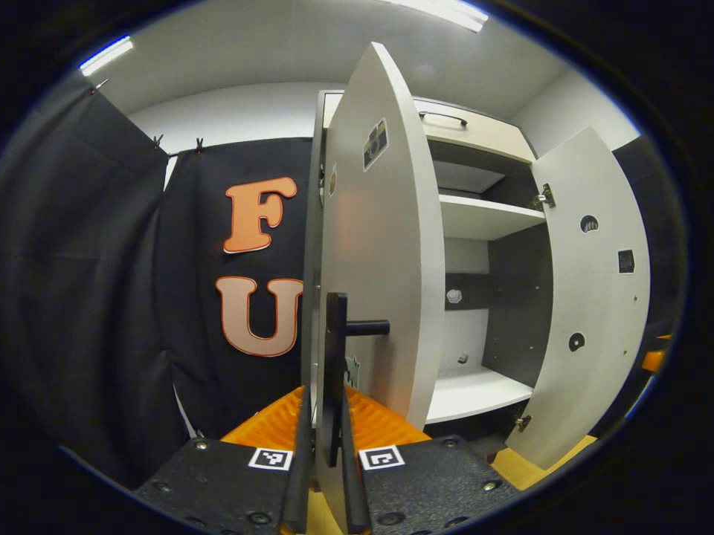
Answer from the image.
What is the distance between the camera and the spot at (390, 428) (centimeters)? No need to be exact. around 9 centimeters
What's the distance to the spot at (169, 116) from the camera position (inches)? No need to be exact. around 31 inches
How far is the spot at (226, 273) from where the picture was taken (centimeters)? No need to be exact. around 75 centimeters
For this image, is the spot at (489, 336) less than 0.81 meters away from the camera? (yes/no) yes
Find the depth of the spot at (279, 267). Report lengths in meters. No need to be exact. around 0.77 meters
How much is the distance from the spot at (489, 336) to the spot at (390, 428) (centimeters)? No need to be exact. around 68 centimeters
